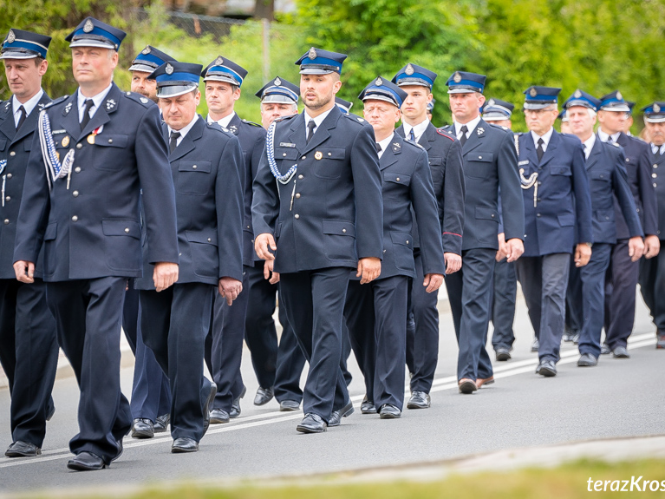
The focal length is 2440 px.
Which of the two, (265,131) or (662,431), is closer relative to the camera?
(662,431)

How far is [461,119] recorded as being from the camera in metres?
21.6

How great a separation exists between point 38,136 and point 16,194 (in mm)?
1607

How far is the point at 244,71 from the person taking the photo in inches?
804

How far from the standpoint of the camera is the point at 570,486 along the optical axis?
8793mm

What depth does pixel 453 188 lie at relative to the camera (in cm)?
1955

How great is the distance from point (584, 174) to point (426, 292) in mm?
5271

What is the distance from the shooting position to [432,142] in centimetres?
1970

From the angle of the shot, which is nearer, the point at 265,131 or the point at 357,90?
the point at 265,131

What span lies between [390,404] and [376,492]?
8689 mm

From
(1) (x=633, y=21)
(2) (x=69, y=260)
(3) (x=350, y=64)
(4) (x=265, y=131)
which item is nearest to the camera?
(2) (x=69, y=260)

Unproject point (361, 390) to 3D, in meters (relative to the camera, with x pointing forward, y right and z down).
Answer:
(21.18, 0.26, 1.22)

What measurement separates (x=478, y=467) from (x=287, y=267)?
627cm

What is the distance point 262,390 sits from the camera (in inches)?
788

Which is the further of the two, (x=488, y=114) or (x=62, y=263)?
(x=488, y=114)

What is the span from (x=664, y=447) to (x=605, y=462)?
3.95 ft

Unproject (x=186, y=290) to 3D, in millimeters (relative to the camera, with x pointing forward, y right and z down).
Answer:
(14792, -882, 247)

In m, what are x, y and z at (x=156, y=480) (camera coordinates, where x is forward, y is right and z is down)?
(12.31, -0.89, 1.16)

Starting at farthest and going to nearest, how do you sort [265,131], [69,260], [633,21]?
1. [633,21]
2. [265,131]
3. [69,260]

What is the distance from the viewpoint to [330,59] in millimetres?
16058

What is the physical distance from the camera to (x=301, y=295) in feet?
53.6

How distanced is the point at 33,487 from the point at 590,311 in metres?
12.0

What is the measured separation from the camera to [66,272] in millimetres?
13525
